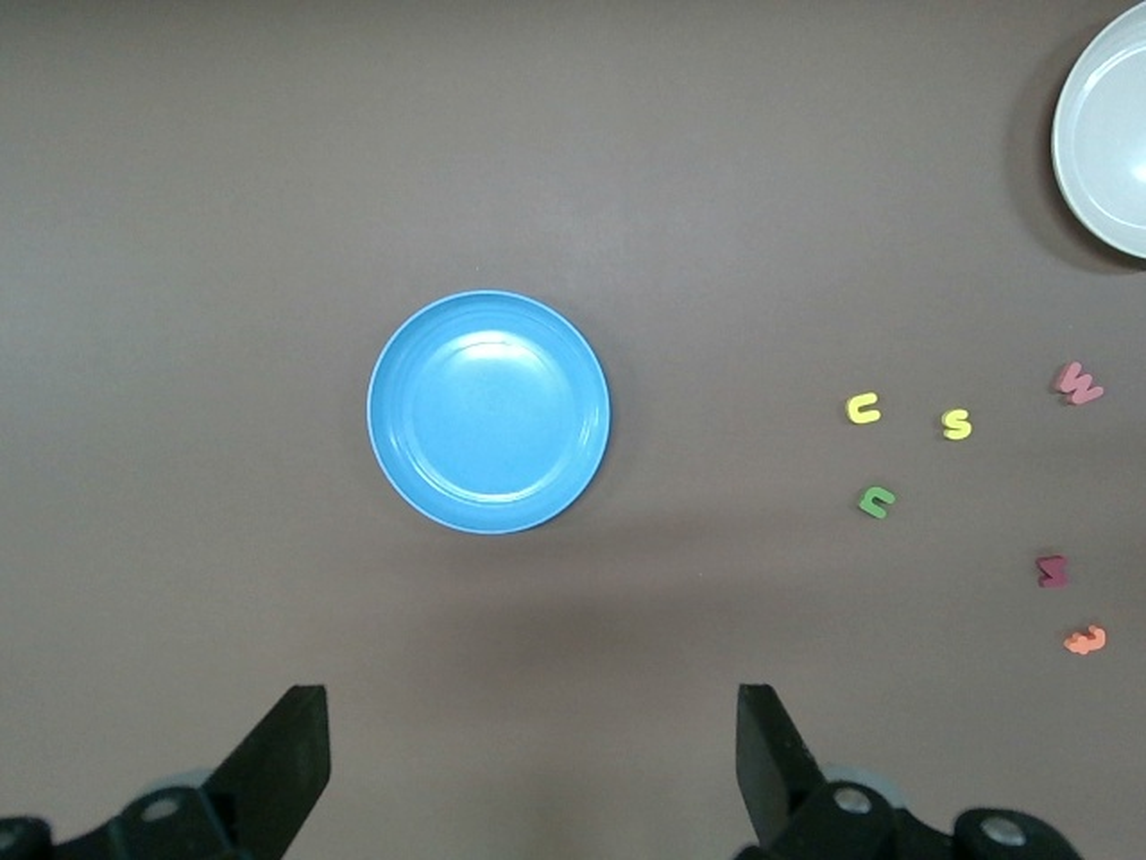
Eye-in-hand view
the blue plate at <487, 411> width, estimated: 20 cm
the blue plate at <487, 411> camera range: 58 cm
